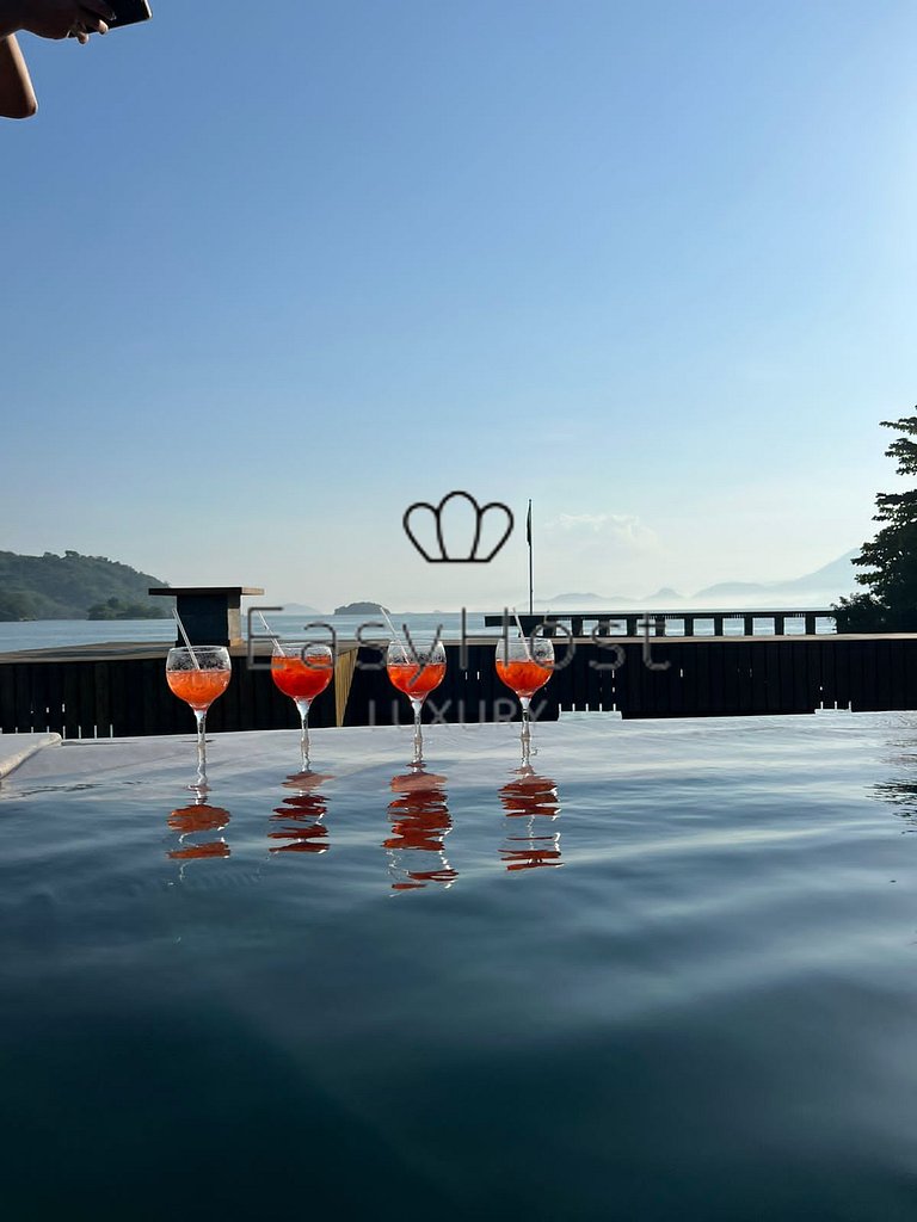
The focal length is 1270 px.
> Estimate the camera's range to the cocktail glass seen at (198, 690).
The cocktail glass seen at (198, 690) sits about 1.8 m away.
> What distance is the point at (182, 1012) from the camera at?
About 1.6 m.
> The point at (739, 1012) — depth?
1.6 m or so.
